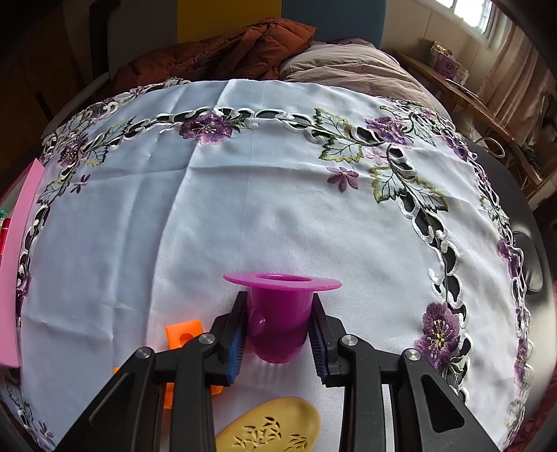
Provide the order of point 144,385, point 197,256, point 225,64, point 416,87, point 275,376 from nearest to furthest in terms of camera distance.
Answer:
point 144,385
point 275,376
point 197,256
point 416,87
point 225,64

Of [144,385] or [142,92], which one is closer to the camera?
[144,385]

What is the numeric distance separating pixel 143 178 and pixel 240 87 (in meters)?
0.185

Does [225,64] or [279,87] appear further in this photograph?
[225,64]

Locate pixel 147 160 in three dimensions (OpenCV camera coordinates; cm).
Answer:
(-12.4, -8.0, 16.7)

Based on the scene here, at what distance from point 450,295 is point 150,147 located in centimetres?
30.8

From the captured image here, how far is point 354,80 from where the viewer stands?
0.306m

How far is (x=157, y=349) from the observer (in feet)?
0.336

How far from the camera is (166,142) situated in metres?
0.178

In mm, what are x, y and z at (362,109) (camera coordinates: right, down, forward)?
(113, -177, 226)

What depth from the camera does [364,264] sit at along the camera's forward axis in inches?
5.39

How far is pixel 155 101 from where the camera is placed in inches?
8.66

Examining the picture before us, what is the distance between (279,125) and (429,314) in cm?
21.6

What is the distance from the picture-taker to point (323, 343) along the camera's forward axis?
0.078m

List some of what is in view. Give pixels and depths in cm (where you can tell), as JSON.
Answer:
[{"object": "orange block", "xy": [185, 336]}, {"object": "magenta flanged cup", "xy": [279, 313], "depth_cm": 9.0}]

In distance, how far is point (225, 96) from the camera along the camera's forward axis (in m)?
0.219

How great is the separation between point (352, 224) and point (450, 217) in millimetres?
121

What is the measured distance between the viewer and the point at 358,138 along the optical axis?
19.7 centimetres
